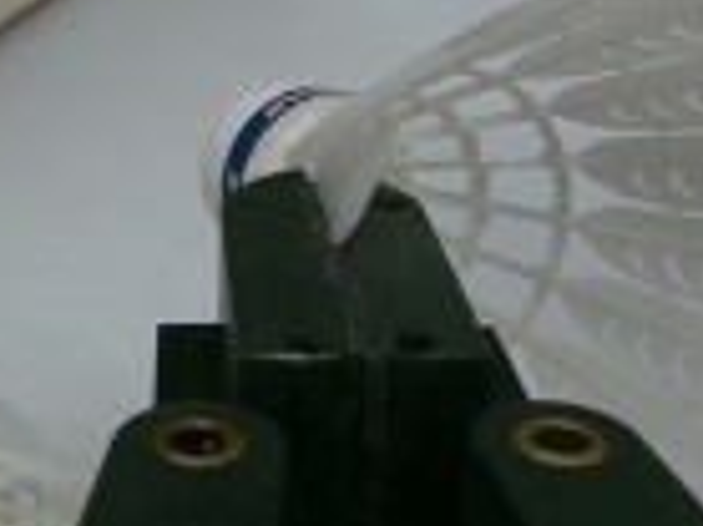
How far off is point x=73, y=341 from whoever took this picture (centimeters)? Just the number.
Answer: 26.2
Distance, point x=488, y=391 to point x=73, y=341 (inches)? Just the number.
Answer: 7.7
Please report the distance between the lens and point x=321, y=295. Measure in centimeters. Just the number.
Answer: 8.9
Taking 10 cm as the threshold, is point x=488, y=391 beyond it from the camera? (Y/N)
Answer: N
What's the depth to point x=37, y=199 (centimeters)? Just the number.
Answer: 29.1
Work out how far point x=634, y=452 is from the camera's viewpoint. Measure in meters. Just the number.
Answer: 0.075
